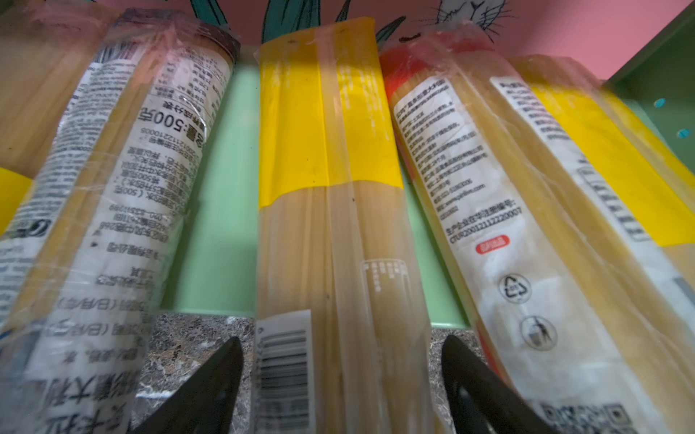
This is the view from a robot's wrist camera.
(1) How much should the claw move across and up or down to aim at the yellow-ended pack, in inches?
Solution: 0.1 inches left, then 1.5 inches up.
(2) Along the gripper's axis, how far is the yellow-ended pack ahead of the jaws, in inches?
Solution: About 1.0 inches.
